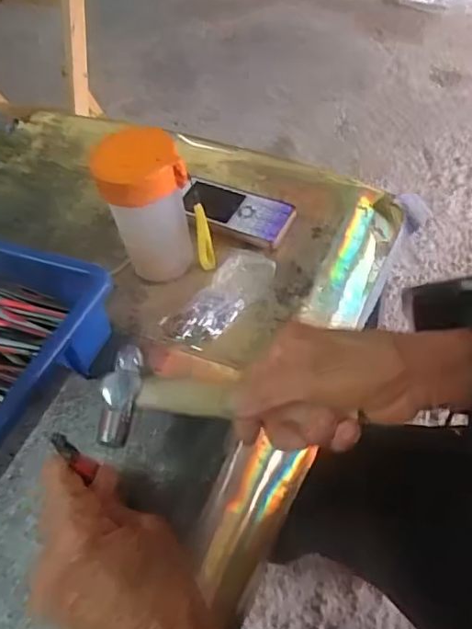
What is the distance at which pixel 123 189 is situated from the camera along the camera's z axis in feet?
1.445

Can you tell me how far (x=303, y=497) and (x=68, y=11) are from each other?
982mm

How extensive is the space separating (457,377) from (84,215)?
42.6 centimetres

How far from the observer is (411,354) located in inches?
11.82

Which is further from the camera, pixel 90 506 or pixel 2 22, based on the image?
pixel 2 22

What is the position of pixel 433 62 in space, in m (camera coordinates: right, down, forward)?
(0.567, -0.723, 1.652)

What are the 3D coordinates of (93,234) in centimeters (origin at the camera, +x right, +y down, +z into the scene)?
(-14.6, -8.2, 58.6)

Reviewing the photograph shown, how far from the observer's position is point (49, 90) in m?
1.802

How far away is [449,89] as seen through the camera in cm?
159.5

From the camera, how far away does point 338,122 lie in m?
1.512

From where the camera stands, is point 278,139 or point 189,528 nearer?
point 189,528

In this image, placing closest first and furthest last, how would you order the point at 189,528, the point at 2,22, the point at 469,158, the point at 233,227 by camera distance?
the point at 189,528 → the point at 233,227 → the point at 469,158 → the point at 2,22

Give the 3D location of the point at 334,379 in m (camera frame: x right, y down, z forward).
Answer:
(0.051, 0.034, 0.302)

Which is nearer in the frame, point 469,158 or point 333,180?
point 333,180

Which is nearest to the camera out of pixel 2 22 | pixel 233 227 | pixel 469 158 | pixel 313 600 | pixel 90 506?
pixel 90 506

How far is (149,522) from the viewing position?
0.910 ft

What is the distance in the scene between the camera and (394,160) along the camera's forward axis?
4.681 feet

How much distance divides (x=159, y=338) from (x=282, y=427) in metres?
0.197

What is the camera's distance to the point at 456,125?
1.462 m

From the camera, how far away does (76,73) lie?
1.099m

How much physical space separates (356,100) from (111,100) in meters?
0.668

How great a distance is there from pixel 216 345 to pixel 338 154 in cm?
107.7

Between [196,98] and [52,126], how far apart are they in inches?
37.13
